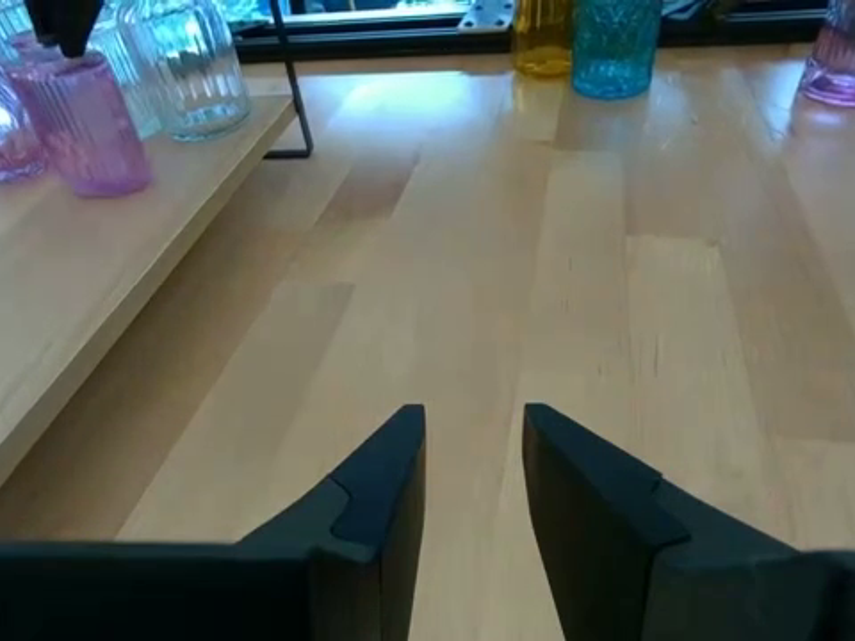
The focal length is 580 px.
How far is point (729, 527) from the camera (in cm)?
6.2
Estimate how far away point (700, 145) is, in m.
0.38
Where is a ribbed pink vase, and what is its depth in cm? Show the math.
Pixel: (66, 88)
Edges: (37, 133), (121, 93)
Apparent size = √((121 − 37)² + (133 − 93)²) = 93 px
True size ≈ 5.1 cm
Distance = focal length × true size ÷ apparent size = 580 × 5.1 ÷ 93 = 31.8 cm
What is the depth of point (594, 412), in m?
0.24
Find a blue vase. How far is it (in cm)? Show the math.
Pixel: (629, 38)
Edges: (572, 49), (654, 49)
Apparent size = 654 − 572 = 82 px
True size ≈ 6.1 cm
Distance = focal length × true size ÷ apparent size = 580 × 6.1 ÷ 82 = 43.1 cm
